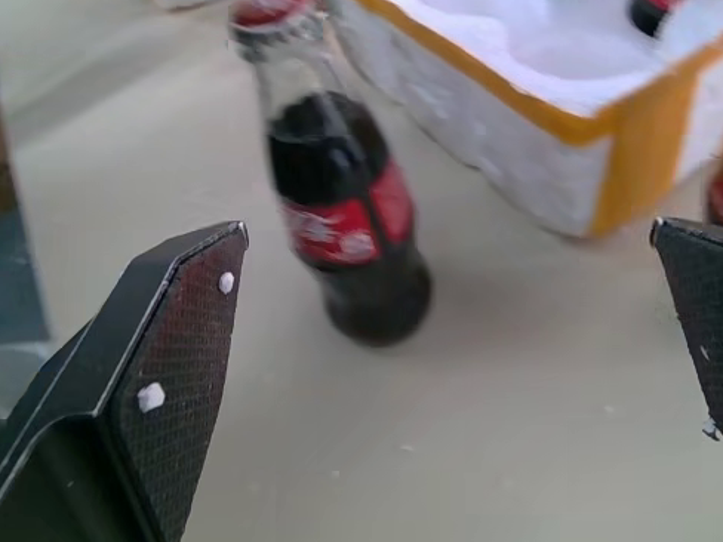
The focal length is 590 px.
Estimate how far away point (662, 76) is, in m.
0.223
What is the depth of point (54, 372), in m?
0.061
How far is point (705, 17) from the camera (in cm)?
23.5
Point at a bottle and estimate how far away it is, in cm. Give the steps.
Location: (338, 182)
Opposite edges: (272, 182), (387, 147)
Size in pixels = sqrt((387 - 272)**2 + (182 - 147)**2) = 120 px
Real size ~ 4.5 cm
Depth = focal length * real size / size in pixels = 590 * 4.5 / 120 = 22.1 cm
